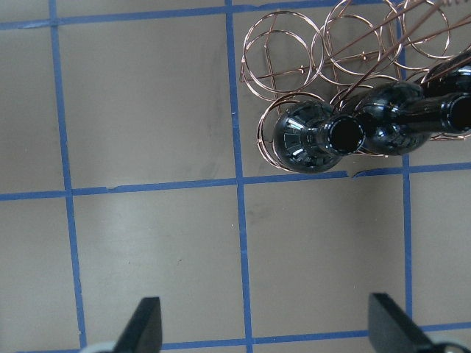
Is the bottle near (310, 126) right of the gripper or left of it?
Right
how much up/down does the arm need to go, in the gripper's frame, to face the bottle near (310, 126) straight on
Up: 0.089 metres
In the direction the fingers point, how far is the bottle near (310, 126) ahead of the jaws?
Approximately 0.146 metres
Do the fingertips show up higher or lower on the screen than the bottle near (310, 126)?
Lower
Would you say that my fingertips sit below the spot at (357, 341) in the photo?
No
